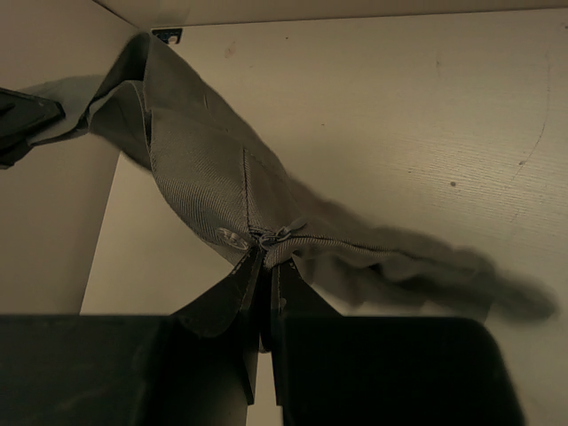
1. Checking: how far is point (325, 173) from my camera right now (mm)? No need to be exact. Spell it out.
five hundred twenty-six millimetres
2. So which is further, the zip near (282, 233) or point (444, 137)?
point (444, 137)
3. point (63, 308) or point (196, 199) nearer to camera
point (196, 199)
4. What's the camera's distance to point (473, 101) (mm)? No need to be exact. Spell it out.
four hundred twenty-nine millimetres
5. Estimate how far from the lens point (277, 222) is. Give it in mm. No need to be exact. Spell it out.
one hundred forty-five millimetres
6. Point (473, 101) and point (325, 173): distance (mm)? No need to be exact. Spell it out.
two hundred thirteen millimetres
